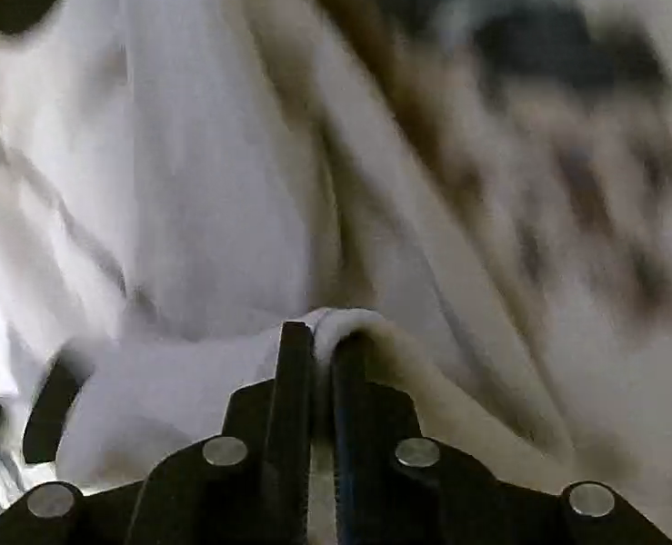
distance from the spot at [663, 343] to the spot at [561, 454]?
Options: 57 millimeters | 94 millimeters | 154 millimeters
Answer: 57 millimeters
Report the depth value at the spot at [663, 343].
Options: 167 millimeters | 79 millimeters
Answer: 167 millimeters
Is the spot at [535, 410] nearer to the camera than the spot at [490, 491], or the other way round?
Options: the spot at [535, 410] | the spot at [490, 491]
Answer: the spot at [490, 491]
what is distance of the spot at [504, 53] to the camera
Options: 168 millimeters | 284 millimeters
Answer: 168 millimeters
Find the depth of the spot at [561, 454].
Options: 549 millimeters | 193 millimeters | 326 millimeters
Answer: 193 millimeters
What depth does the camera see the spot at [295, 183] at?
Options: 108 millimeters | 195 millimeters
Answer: 195 millimeters
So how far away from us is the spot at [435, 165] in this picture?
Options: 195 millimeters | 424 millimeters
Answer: 195 millimeters
